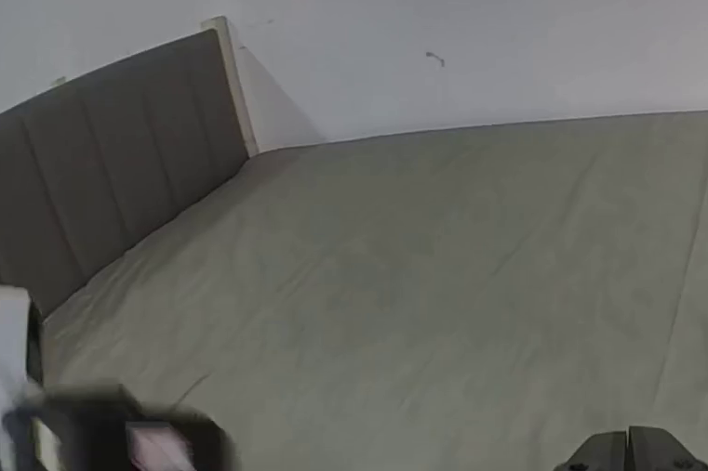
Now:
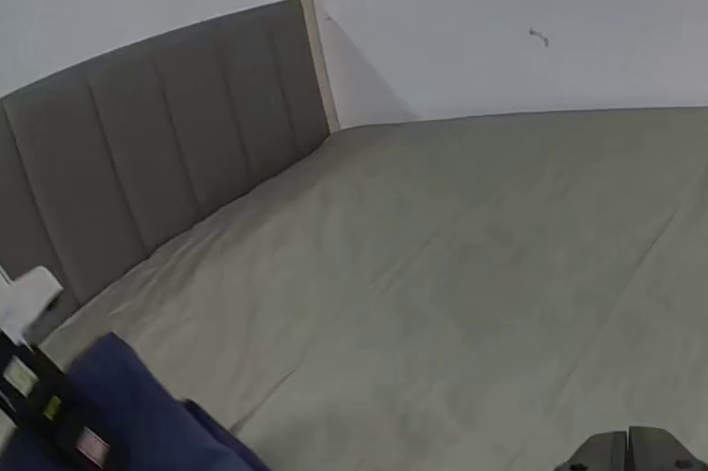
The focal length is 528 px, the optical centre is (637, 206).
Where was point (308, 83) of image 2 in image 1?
[225, 110]
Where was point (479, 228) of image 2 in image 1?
[366, 245]
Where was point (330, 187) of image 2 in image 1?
[244, 211]
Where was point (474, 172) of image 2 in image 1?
[369, 192]
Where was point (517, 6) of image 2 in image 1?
[414, 29]
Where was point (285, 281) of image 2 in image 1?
[201, 301]
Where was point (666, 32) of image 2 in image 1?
[553, 48]
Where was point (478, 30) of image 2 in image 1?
[379, 53]
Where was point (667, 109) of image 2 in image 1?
[556, 121]
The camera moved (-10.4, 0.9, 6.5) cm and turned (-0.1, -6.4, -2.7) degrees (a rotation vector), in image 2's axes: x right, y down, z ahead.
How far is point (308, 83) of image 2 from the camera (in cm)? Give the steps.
In image 1: (225, 110)
Lens distortion: too large to triangulate
Depth: about 109.5 cm
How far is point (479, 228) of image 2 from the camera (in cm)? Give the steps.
In image 1: (366, 245)
Lens distortion: too large to triangulate
Depth: about 66.2 cm
